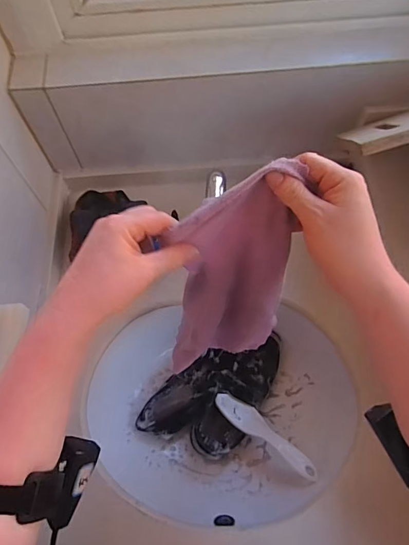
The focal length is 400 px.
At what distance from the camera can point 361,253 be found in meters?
0.301

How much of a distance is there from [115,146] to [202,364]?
43.1 cm

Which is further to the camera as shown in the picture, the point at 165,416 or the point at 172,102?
the point at 165,416

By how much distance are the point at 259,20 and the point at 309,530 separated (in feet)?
2.363

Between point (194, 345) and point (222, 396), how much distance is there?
0.234 meters

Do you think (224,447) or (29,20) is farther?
(224,447)

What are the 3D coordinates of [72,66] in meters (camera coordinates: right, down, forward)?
(-0.195, -0.305, 0.595)

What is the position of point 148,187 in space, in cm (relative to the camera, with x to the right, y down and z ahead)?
(-11.3, -17.3, 81.3)

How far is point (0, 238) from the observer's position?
1.764 feet

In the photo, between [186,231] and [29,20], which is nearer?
[186,231]

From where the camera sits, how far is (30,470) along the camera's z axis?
0.305 metres

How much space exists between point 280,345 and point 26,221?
503 millimetres

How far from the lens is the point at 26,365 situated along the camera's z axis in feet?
0.987

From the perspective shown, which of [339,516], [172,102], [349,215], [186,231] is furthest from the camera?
[172,102]

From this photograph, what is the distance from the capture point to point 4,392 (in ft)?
0.977

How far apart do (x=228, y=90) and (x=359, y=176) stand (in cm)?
36.8

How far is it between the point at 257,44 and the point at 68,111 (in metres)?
0.302

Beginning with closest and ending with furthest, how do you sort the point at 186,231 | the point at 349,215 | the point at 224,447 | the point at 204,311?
the point at 349,215
the point at 186,231
the point at 204,311
the point at 224,447

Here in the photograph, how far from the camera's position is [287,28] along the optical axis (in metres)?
0.592

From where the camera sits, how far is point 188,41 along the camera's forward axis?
58.9cm

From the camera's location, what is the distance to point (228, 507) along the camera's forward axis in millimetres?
630

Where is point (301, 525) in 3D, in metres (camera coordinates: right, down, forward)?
(0.132, 0.345, 0.549)

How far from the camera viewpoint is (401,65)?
0.592 m
